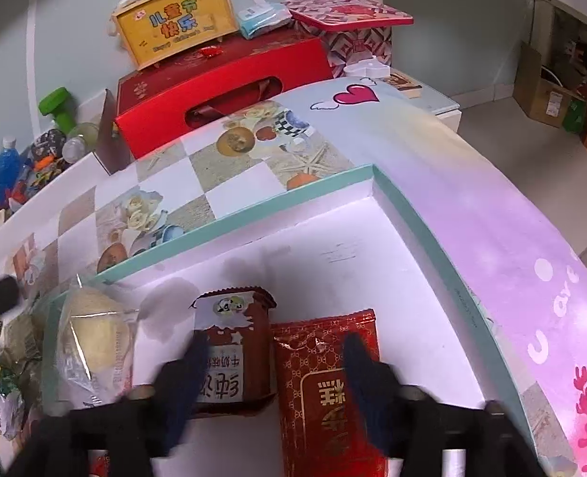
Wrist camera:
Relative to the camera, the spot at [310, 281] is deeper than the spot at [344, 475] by 8 centimetres.
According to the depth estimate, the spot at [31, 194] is 38 centimetres from the camera.
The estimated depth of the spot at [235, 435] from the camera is 14 centimetres.
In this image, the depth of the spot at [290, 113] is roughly 30 centimetres.
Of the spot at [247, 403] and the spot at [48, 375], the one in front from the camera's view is the spot at [247, 403].
